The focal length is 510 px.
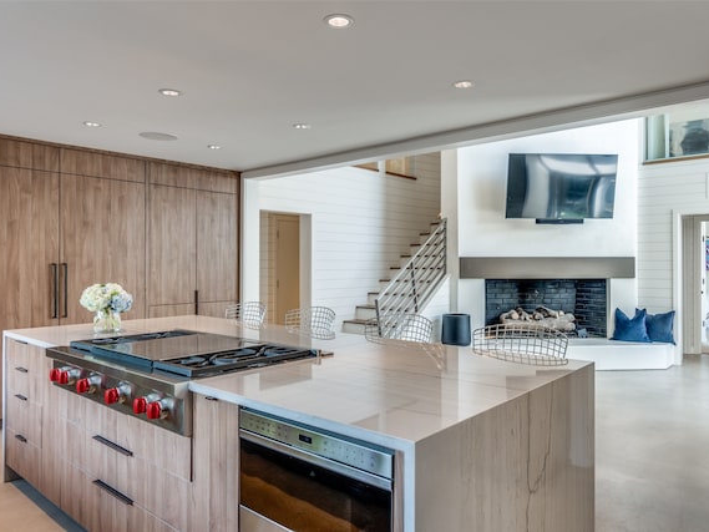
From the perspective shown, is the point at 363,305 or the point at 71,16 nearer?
the point at 71,16

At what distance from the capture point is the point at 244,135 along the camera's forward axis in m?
4.60

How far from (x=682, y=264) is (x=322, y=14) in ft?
22.8

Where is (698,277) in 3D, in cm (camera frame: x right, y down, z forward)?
(498, 16, 731)

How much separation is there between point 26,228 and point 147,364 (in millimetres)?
3337

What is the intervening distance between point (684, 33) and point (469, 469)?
2.37 m

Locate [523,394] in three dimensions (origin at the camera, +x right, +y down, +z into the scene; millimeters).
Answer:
(585, 442, 1754)

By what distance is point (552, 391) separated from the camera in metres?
1.93

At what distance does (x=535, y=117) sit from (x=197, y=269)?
404 cm

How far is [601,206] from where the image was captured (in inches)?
270

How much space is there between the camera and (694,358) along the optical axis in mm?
7339

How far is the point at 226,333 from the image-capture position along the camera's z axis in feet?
10.7

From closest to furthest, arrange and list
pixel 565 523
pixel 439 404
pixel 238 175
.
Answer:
pixel 439 404
pixel 565 523
pixel 238 175

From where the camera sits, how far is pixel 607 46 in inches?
103

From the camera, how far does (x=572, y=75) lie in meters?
3.03

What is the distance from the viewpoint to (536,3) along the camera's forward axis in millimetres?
2197

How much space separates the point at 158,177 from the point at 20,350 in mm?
2948

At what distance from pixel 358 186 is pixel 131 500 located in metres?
6.16

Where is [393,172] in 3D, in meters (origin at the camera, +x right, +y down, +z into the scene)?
(0.65, -1.56, 8.55)

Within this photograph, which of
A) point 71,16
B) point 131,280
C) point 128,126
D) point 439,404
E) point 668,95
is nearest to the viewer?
point 439,404

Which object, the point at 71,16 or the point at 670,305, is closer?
the point at 71,16

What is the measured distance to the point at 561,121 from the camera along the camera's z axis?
147 inches
